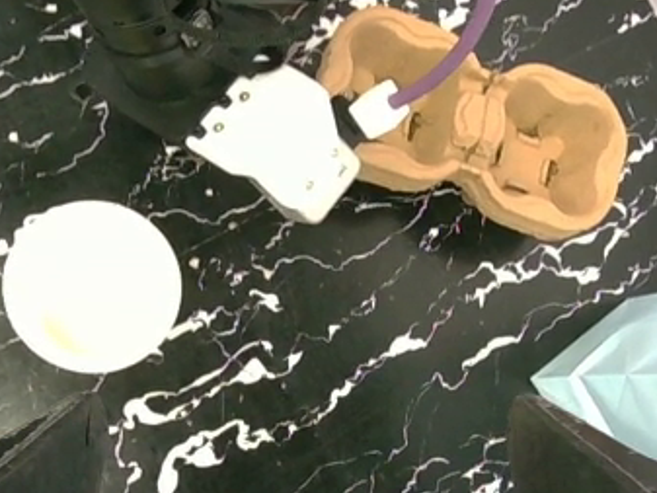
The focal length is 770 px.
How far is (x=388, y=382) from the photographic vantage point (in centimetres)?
52.2

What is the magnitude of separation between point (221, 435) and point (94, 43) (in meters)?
0.24

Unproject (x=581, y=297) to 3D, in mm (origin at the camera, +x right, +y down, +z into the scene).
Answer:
(192, 39, 582)

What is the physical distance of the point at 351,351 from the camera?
1.701 feet

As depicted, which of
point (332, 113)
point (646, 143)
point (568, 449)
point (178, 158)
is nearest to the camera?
point (568, 449)

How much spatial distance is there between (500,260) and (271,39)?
0.28 meters

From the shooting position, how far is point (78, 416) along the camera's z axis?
0.13 m

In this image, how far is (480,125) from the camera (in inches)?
19.64

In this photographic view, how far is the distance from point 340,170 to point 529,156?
236 millimetres

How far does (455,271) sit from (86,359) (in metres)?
0.28

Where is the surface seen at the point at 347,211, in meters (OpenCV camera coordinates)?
(0.013, -0.024, 0.538)

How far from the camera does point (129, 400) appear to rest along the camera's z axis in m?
0.47

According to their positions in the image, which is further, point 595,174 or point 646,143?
point 646,143

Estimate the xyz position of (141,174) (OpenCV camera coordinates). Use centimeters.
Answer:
(-12.2, -4.6, 49.9)

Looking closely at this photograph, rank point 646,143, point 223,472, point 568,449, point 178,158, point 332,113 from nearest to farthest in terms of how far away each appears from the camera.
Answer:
point 568,449, point 332,113, point 223,472, point 178,158, point 646,143

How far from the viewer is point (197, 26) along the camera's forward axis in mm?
337

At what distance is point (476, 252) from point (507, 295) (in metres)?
0.04

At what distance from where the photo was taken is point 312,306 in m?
0.52

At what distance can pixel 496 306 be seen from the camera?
558 millimetres

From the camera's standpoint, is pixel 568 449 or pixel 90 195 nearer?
pixel 568 449

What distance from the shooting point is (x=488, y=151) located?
50.2cm

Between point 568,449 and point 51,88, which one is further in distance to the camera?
point 51,88

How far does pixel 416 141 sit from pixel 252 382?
198 mm
